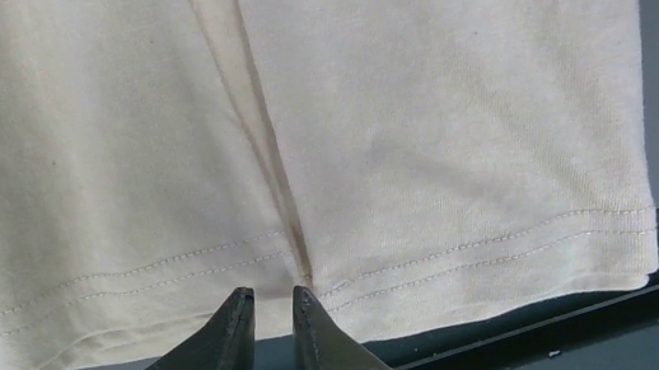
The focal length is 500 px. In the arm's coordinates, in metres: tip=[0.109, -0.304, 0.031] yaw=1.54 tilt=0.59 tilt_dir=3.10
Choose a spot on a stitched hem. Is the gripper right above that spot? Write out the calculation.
Stitched hem: pixel (111, 299)
Spot straight below the gripper: (271, 285)
Offset right in the image ≈ -0.051 m
Offset up in the image ≈ -0.004 m
Image right, in the arm's axes = (cos(yaw), sin(yaw)) = (cos(1.54), sin(1.54)) = (0.031, 1.000)
Image up, in the arm's axes = (-sin(yaw), cos(yaw)) = (-1.000, 0.031)
Move = offset right × image right + offset up × image up = -0.051 × (0.031, 1.000) + (-0.004) × (-1.000, 0.031) = (0.002, -0.051) m
New position = tip + move = (0.109, -0.304) + (0.002, -0.051) = (0.111, -0.355) m
Distance to move = √(0.002² + (-0.051)²) = 0.051 m
Lined up (within 0.02 m)? 0.051 ≥ 0.02, so no
